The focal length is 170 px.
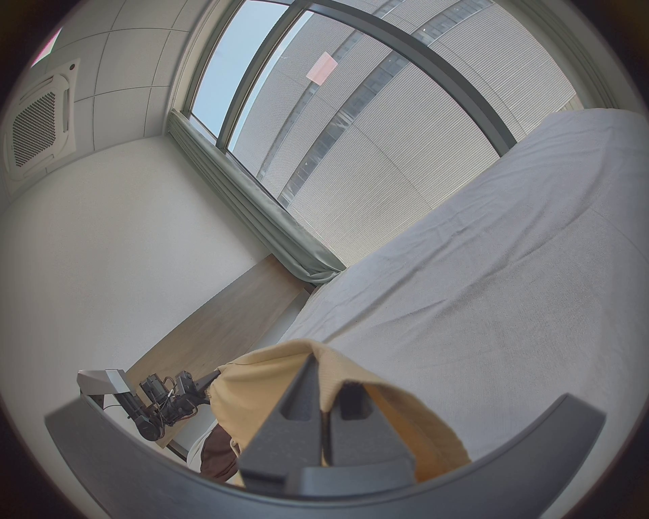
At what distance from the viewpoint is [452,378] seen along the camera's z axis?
17.9cm

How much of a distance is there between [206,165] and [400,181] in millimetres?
1591

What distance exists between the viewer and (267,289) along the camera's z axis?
4.014 feet

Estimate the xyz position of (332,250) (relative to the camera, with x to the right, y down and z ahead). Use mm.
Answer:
(63, -70, 1367)

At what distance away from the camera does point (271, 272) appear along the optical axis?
1.32 meters

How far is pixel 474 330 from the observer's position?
209 millimetres

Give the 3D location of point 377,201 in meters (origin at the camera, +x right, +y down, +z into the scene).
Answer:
(0.333, -0.368, 1.058)

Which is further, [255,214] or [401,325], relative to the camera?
[255,214]

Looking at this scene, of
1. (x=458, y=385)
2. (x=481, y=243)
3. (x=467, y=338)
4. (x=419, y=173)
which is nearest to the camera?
(x=458, y=385)

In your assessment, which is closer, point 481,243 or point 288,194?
point 481,243

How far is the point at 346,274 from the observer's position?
1121mm

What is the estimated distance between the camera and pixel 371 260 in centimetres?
96.4

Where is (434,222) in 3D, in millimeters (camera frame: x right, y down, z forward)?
(473, -161, 666)

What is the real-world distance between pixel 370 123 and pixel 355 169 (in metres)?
0.30

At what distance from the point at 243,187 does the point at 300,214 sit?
1.655 ft

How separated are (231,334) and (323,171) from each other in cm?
119.1

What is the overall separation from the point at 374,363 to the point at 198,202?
1.70 m

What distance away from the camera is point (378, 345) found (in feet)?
1.21

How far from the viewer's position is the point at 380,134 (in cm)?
85.7

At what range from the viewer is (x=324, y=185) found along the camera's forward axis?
1.15 meters

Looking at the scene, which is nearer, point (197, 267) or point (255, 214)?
point (197, 267)

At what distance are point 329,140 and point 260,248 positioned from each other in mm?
982

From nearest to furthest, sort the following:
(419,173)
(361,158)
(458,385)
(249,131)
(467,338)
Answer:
1. (458,385)
2. (467,338)
3. (419,173)
4. (361,158)
5. (249,131)
